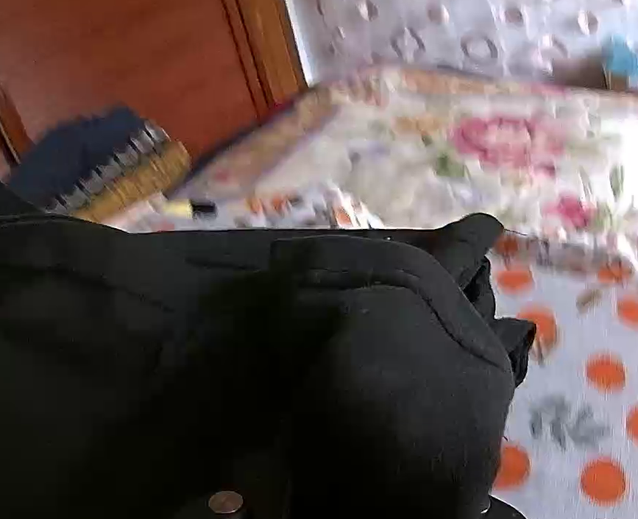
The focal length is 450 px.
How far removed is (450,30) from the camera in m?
1.69

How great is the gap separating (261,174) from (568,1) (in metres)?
1.36

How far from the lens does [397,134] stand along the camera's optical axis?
1.03 metres

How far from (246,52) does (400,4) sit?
35.29 inches

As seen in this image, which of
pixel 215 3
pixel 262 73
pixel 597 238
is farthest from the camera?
pixel 262 73

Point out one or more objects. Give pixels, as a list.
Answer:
- black garment (203, 375)

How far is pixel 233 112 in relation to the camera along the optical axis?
1.22 m

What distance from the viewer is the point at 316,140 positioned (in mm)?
1059

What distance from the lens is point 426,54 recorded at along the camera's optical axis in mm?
1816

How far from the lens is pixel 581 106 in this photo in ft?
3.25

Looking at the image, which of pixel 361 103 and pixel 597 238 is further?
pixel 361 103

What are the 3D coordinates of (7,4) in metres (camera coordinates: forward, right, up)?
(0.633, -0.601, 0.503)

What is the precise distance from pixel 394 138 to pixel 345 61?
122.0 centimetres

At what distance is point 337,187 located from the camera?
0.91 metres

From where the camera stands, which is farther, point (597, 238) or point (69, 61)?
point (69, 61)

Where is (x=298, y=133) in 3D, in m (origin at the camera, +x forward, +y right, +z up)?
(1.097, -0.052, 0.307)

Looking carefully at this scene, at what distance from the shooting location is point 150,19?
930 mm

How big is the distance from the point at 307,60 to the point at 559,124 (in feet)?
4.83
